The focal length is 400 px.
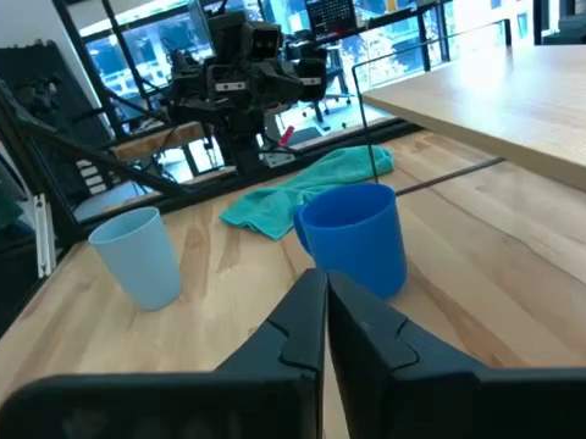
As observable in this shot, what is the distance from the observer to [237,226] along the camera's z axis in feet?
2.01

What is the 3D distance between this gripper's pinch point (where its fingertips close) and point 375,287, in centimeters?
24.8

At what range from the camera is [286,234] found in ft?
1.77

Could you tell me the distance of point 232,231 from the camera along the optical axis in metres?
0.60

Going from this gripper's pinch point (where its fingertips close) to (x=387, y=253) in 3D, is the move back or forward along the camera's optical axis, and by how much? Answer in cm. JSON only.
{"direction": "forward", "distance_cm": 22.8}

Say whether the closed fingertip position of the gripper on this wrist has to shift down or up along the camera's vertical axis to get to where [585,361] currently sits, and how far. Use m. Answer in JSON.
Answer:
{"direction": "down", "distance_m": 0.075}

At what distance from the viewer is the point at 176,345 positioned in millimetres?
392

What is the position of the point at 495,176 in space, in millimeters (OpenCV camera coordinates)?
(267, -57, 521)

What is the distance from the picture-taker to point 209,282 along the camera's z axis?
48.4 centimetres

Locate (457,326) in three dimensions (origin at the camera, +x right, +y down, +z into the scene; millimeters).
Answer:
(131, 85, 315)

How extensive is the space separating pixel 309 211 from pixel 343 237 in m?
0.07

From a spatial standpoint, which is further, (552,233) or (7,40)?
(7,40)

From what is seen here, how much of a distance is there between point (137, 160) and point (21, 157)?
1.03 meters

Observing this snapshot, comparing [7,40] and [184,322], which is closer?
[184,322]

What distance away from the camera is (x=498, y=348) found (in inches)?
11.24

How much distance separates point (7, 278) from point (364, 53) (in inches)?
155.56

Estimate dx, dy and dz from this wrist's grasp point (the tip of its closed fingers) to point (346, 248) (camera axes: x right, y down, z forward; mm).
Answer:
(32, 5, 216)

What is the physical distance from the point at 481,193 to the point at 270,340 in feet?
1.61

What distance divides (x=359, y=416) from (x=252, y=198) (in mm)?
583

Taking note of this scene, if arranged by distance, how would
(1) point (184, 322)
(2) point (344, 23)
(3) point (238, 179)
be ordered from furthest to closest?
(2) point (344, 23) → (3) point (238, 179) → (1) point (184, 322)

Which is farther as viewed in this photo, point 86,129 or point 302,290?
point 86,129

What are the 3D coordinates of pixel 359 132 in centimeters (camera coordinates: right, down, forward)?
(13.5, -17.7, 80.4)

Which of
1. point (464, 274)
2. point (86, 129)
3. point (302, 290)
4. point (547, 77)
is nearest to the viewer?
point (302, 290)

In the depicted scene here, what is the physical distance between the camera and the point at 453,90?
36.8 centimetres

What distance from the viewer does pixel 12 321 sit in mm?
535

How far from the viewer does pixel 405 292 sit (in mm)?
368

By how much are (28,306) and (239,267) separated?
0.32 m
